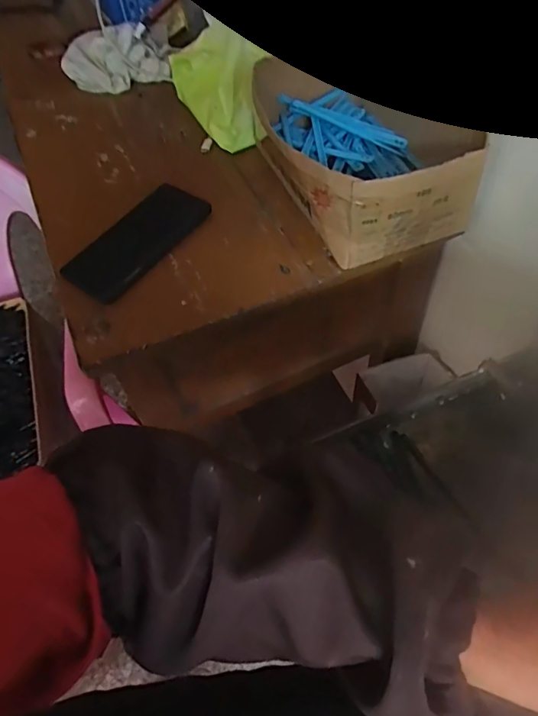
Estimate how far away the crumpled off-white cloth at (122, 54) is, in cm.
71.5
